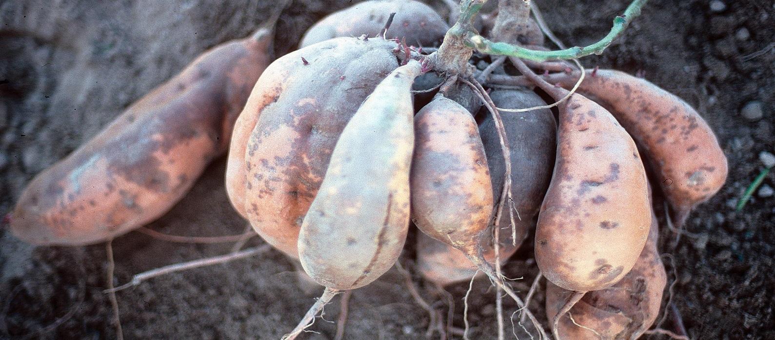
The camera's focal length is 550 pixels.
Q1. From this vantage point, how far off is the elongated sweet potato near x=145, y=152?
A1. 30 cm

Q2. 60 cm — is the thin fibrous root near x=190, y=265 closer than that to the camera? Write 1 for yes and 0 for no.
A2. 1

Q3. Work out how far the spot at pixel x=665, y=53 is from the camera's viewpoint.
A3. 33 cm

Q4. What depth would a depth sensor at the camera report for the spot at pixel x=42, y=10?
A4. 37 cm

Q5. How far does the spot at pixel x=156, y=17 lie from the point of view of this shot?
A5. 37 cm

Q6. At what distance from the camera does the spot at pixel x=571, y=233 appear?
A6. 22 cm

